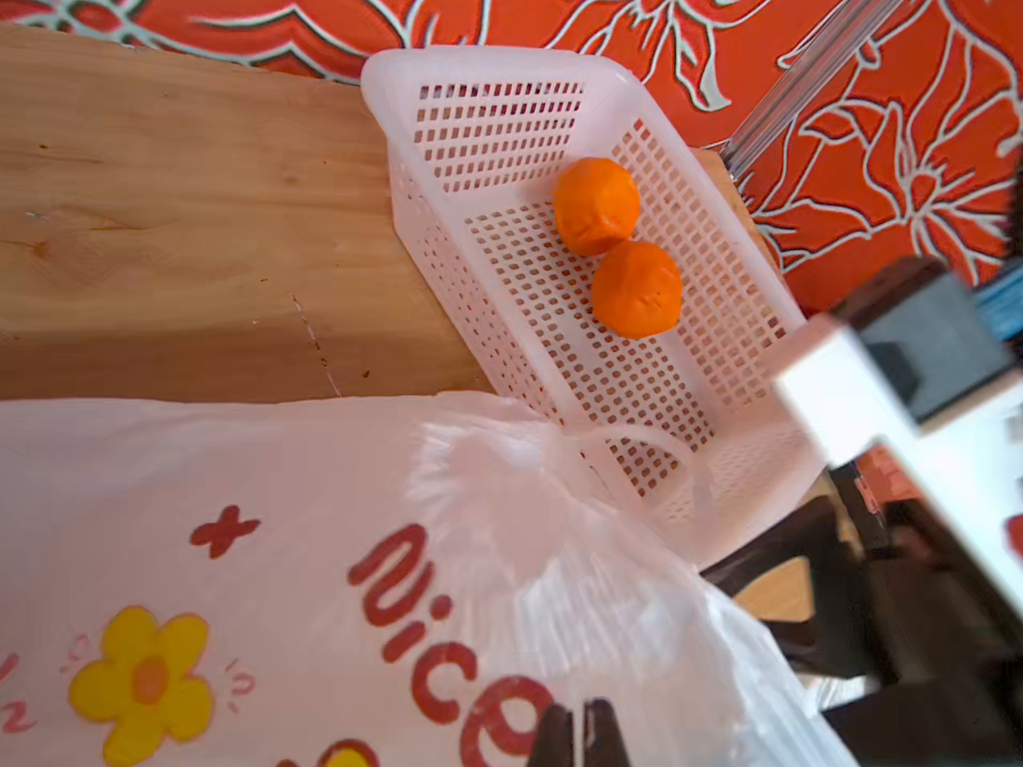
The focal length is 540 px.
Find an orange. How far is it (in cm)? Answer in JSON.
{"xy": [593, 193], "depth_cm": 44.2}
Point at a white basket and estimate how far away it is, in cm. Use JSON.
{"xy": [487, 116], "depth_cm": 40.5}
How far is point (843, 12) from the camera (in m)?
0.626
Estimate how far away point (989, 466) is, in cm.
12.5
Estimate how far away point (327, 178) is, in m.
0.392
